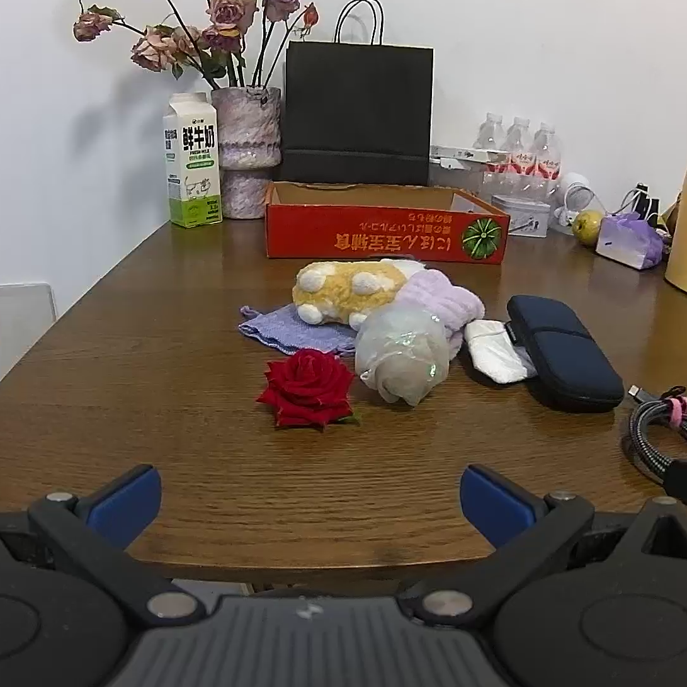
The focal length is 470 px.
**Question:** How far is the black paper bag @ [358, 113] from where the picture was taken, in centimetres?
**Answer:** 73.2 cm.

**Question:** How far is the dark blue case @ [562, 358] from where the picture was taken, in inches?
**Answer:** 12.4 in.

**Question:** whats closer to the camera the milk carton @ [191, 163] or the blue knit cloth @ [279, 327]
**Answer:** The blue knit cloth.

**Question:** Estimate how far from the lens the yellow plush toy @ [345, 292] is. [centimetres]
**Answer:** 37.8 cm.

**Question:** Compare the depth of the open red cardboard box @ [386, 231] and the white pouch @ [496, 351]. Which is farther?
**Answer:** The open red cardboard box.

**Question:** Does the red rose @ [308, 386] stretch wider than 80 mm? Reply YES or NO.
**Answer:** NO.

